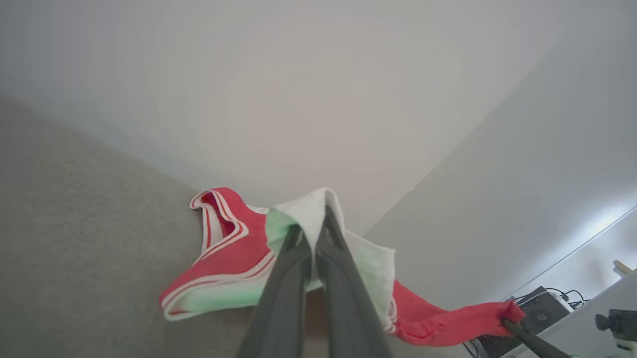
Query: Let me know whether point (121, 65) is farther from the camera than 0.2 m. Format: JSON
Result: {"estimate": true}
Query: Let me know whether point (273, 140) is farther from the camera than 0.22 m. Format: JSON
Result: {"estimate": true}
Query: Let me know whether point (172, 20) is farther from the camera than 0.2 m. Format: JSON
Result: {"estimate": true}
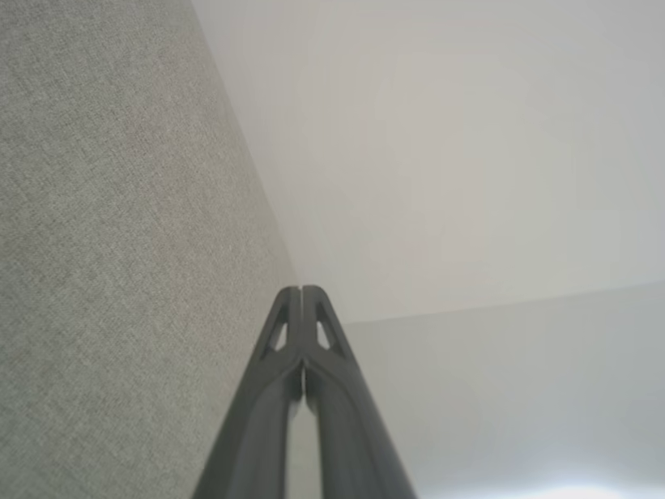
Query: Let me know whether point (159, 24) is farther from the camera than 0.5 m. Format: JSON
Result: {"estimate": false}
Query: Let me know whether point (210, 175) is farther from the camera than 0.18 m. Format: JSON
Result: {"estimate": true}
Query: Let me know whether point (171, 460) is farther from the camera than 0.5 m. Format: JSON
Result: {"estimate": false}
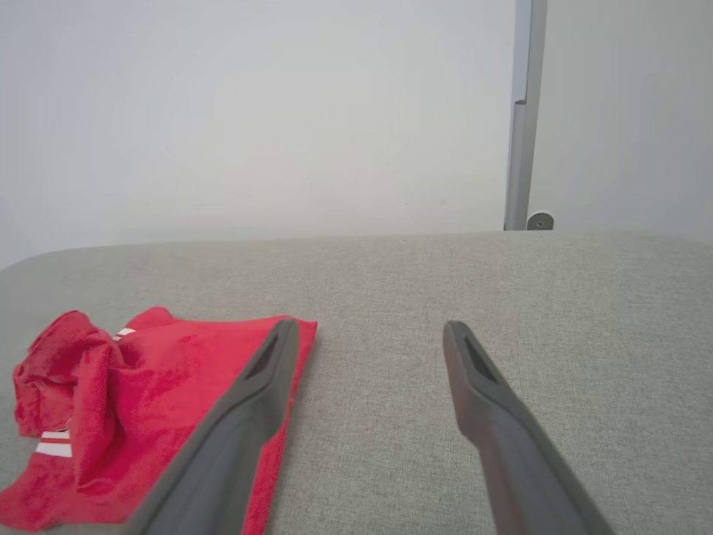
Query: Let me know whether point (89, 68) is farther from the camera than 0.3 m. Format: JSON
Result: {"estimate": true}
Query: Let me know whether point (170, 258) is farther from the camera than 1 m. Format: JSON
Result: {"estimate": false}
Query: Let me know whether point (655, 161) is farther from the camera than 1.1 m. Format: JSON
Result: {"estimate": false}
